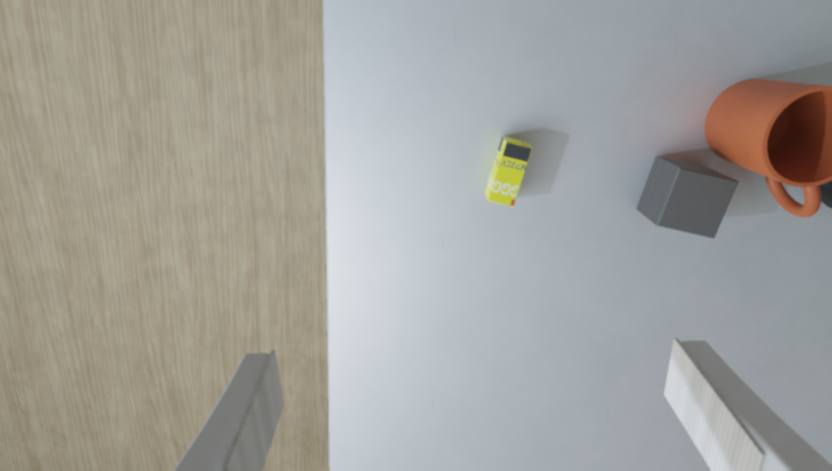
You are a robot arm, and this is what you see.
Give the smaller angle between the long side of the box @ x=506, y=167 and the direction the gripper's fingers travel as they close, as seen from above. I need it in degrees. approx. 74°
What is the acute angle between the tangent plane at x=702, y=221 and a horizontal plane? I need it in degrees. approx. 0°
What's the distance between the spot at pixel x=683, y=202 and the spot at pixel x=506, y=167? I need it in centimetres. approx. 14 cm
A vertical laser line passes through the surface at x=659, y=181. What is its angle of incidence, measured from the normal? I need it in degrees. approx. 90°
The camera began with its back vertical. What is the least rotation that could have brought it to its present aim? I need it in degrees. approx. 71°
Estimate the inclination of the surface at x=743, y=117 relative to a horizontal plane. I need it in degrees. approx. 90°
